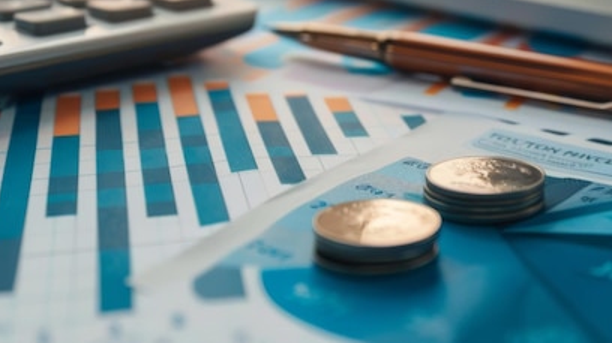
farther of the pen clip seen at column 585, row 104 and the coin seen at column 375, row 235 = The pen clip.
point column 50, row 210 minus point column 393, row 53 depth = -8.1 cm.
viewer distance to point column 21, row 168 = 30.6 cm.
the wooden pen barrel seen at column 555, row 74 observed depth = 34.5 cm.
